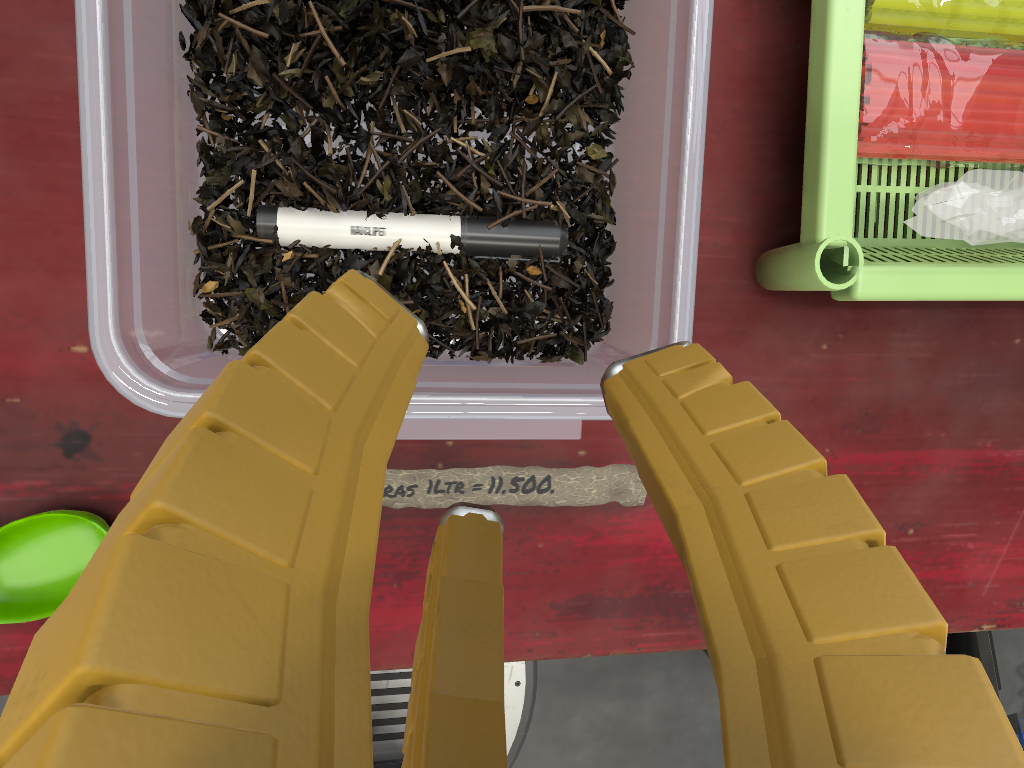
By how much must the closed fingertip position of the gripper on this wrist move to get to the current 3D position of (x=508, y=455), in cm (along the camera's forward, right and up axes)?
(17.4, 0.1, -2.6)

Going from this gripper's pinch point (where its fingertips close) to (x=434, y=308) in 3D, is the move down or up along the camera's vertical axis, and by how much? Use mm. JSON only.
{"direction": "up", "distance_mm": 45}

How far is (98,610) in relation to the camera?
0.04m

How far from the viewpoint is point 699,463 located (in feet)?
0.31

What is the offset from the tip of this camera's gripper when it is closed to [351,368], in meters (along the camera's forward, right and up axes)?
(-0.044, -0.021, 0.012)

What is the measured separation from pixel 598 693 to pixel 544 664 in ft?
0.41

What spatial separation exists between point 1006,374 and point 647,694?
102.7cm

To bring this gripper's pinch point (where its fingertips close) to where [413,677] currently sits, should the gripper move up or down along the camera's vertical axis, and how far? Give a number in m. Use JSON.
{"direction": "down", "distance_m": 0.052}

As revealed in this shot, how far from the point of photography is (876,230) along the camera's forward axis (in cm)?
32.2

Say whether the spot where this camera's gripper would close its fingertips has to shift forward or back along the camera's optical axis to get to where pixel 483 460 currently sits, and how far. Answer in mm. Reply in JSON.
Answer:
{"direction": "forward", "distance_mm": 172}

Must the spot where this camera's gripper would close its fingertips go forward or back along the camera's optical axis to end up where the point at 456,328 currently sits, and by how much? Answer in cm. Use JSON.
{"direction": "forward", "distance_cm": 14.5}

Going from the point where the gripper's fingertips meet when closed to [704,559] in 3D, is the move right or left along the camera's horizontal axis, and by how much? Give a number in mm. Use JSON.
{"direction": "right", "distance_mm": 28}

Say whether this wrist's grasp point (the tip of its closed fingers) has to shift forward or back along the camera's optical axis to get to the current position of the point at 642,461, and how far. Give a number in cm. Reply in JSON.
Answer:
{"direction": "back", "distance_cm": 2.9}

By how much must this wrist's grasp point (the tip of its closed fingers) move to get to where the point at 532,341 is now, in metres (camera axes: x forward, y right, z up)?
(0.154, 0.013, 0.030)

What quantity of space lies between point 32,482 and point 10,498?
12 mm

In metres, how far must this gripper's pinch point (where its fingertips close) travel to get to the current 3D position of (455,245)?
0.16

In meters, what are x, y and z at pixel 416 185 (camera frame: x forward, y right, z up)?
(0.272, -0.042, 0.088)

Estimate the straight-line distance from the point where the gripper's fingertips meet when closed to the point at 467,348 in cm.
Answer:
16.0

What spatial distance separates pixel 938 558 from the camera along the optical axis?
0.36m

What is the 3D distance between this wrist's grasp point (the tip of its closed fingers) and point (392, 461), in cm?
17.6
